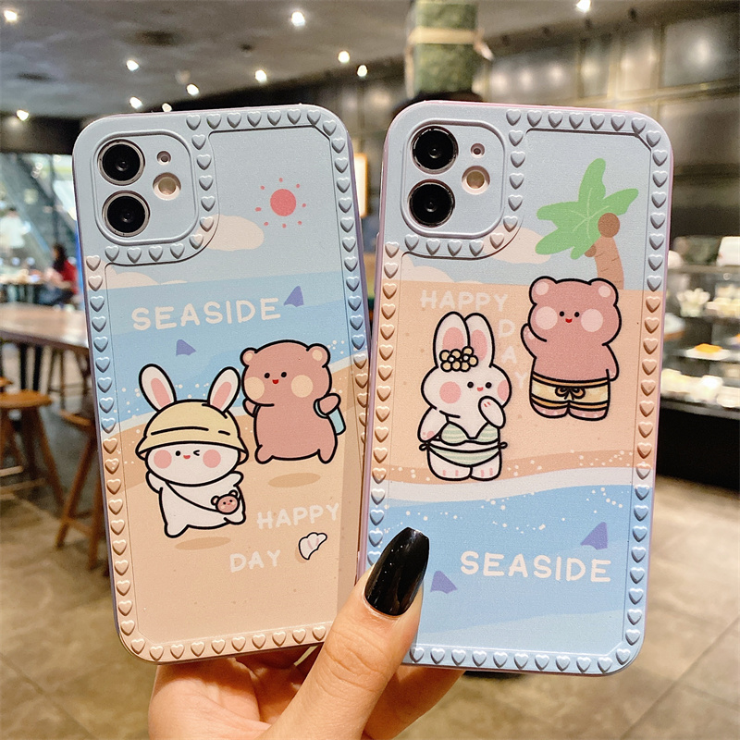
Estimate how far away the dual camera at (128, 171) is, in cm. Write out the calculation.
Edge pixels: (126, 139), (126, 237)
Real size ≈ 2.8 cm
Apparent size = 237 - 139 = 98 px
Focal length ≈ 740 px
Depth = focal length · real size / apparent size = 740 · 2.8 / 98 = 21.1 cm
